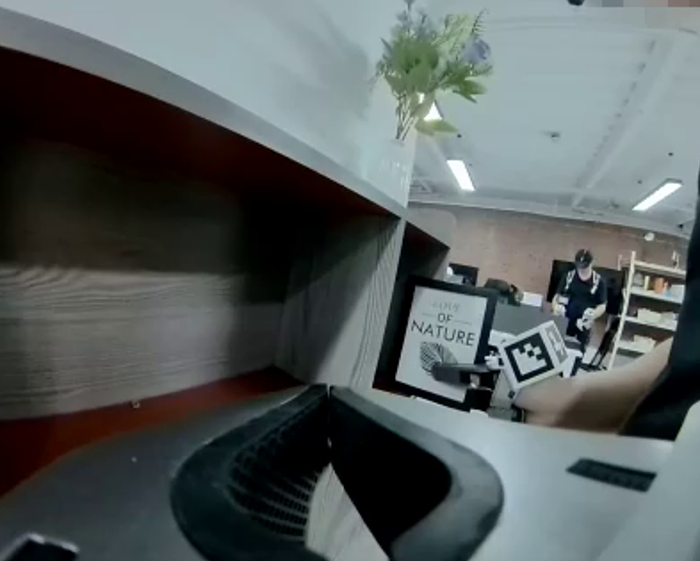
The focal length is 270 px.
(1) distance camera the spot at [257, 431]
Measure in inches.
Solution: 3.0 inches
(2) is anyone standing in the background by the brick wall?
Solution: Yes, a person in dark clothes and a cap is standing back there.
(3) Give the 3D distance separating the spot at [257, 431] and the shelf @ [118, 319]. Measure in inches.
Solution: 6.9 inches
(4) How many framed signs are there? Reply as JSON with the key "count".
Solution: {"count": 1}
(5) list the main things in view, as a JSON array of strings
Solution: ["black gripper fingers", "wood-grain shelf unit", "flowers and greenery", "framed sign", "black-and-white square marker", "person in a cap", "shelving rack", "ceiling lights", "someone's arm"]
